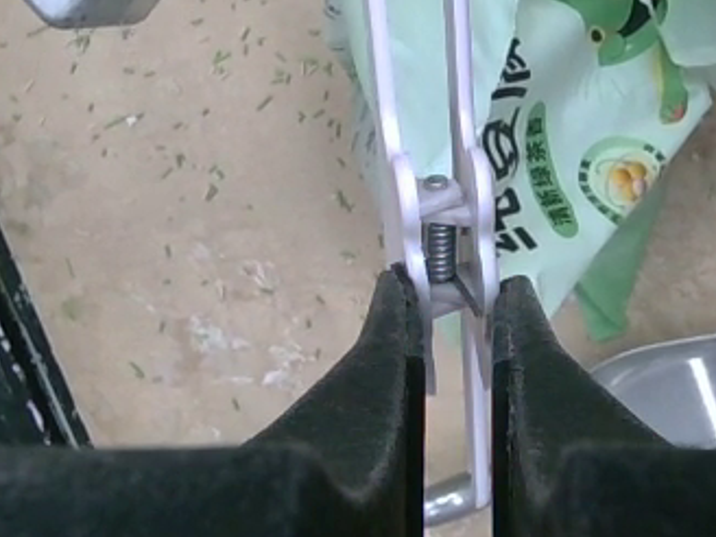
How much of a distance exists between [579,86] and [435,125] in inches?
3.01

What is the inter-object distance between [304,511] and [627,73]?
0.322 metres

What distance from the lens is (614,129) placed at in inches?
12.95

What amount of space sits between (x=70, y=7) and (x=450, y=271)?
0.091 m

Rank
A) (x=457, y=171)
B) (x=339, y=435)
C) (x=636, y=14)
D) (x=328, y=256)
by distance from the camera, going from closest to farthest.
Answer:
(x=339, y=435) < (x=457, y=171) < (x=636, y=14) < (x=328, y=256)

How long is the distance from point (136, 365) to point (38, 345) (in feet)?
0.196

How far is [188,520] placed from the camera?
1.38 inches

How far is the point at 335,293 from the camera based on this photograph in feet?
1.521

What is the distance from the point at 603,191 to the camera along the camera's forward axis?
322 mm

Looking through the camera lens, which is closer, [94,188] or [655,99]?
[655,99]

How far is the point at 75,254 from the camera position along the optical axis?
19.71 inches

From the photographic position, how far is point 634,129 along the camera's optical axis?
330mm

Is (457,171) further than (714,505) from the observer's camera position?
Yes

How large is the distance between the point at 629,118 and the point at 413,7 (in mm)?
106

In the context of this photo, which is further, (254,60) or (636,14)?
(254,60)

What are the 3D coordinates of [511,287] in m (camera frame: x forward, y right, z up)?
(0.136, 0.025, -0.003)

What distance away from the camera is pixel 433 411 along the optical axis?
8.9 centimetres

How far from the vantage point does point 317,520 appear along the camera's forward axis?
41 mm

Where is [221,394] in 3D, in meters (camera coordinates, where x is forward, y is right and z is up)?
(0.484, -0.072, -0.067)

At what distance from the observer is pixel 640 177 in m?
0.324

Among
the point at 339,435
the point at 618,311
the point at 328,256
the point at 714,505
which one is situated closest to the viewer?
the point at 714,505

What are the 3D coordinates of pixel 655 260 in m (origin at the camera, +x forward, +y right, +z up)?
(0.420, 0.150, 0.004)

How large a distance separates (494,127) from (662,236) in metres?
0.158
